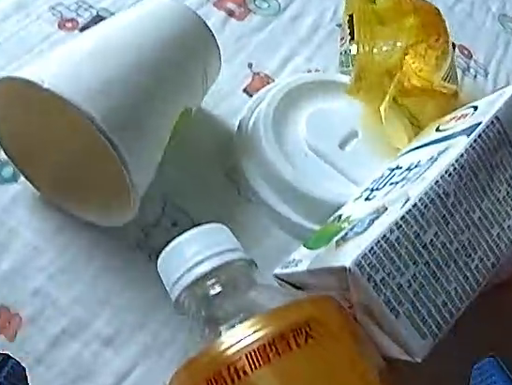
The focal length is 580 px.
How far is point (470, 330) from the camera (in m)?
0.237
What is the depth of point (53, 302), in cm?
21.5
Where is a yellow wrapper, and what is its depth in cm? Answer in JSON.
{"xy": [398, 40], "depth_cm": 22.5}
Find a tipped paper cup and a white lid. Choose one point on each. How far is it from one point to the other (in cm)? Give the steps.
Tipped paper cup: pixel (107, 106), depth ≈ 19.2 cm
White lid: pixel (304, 144), depth ≈ 25.6 cm
Gap in the image plane ≈ 7.4 cm
Depth gap = 25.6 - 19.2 = 6.4 cm
Straight-line distance = √(gap in the image plane² + depth gap²) = √(7.4² + 6.4²) = 9.8 cm
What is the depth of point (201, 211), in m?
0.247
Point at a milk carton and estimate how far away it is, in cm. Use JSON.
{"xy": [435, 238], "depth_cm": 17.2}
